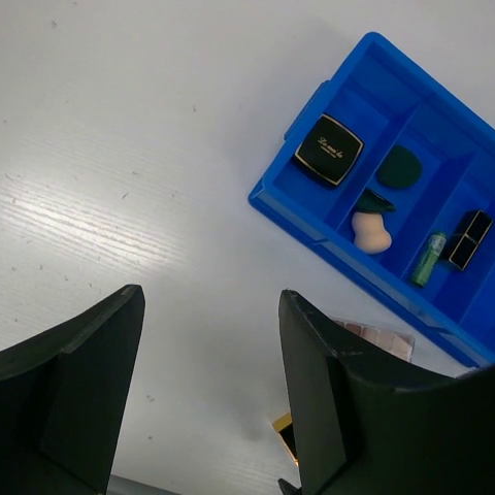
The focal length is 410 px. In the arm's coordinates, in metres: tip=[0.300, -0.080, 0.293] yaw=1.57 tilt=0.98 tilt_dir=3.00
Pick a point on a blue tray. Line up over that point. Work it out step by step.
Blue tray: pixel (307, 219)
Going straight down, the gripper lands at: (165, 290)
Gap right in the picture: about 0.120 m
Gap up in the picture: about 0.064 m
Picture right, in the arm's axes = (cos(yaw), sin(yaw)) = (cos(1.57), sin(1.57)) = (0.001, 1.000)
Picture up, in the arm's axes = (-sin(yaw), cos(yaw)) = (-1.000, 0.001)
Move = gap right * picture right + gap up * picture up = 0.120 * (0.001, 1.000) + 0.064 * (-1.000, 0.001) = (-0.064, 0.120) m
Goal = tip + move = (0.300, -0.080) + (-0.064, 0.120) = (0.236, 0.040) m
Length of the move = sqrt((-0.064)^2 + 0.120^2) = 0.136 m
Lined up before the move (within 0.02 m)? 0.136 >= 0.02, so no
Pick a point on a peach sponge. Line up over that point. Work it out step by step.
Peach sponge: pixel (370, 232)
Going straight down, the gripper lands at: (165, 290)
Gap right in the picture: about 0.211 m
Gap up in the picture: about 0.061 m
Picture right, in the arm's axes = (cos(yaw), sin(yaw)) = (cos(1.57), sin(1.57)) = (0.001, 1.000)
Picture up, in the arm's axes = (-sin(yaw), cos(yaw)) = (-1.000, 0.001)
Move = gap right * picture right + gap up * picture up = 0.211 * (0.001, 1.000) + 0.061 * (-1.000, 0.001) = (-0.061, 0.211) m
Goal = tip + move = (0.300, -0.080) + (-0.061, 0.211) = (0.239, 0.131) m
Length of the move = sqrt((-0.061)^2 + 0.211^2) = 0.220 m
Lined up before the move (within 0.02 m)? 0.220 >= 0.02, so no
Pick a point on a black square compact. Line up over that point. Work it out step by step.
Black square compact: pixel (328, 150)
Going straight down, the gripper lands at: (165, 290)
Gap right in the picture: about 0.171 m
Gap up in the picture: about 0.151 m
Picture right, in the arm's axes = (cos(yaw), sin(yaw)) = (cos(1.57), sin(1.57)) = (0.001, 1.000)
Picture up, in the arm's axes = (-sin(yaw), cos(yaw)) = (-1.000, 0.001)
Move = gap right * picture right + gap up * picture up = 0.171 * (0.001, 1.000) + 0.151 * (-1.000, 0.001) = (-0.151, 0.171) m
Goal = tip + move = (0.300, -0.080) + (-0.151, 0.171) = (0.149, 0.091) m
Length of the move = sqrt((-0.151)^2 + 0.171^2) = 0.228 m
Lined up before the move (within 0.02 m)? 0.228 >= 0.02, so no
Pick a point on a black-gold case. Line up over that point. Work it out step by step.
Black-gold case: pixel (467, 238)
Going straight down, the gripper lands at: (165, 290)
Gap right in the picture: about 0.338 m
Gap up in the picture: about 0.058 m
Picture right, in the arm's axes = (cos(yaw), sin(yaw)) = (cos(1.57), sin(1.57)) = (0.001, 1.000)
Picture up, in the arm's axes = (-sin(yaw), cos(yaw)) = (-1.000, 0.001)
Move = gap right * picture right + gap up * picture up = 0.338 * (0.001, 1.000) + 0.058 * (-1.000, 0.001) = (-0.058, 0.338) m
Goal = tip + move = (0.300, -0.080) + (-0.058, 0.338) = (0.242, 0.258) m
Length of the move = sqrt((-0.058)^2 + 0.338^2) = 0.343 m
Lined up before the move (within 0.02 m)? 0.343 >= 0.02, so no
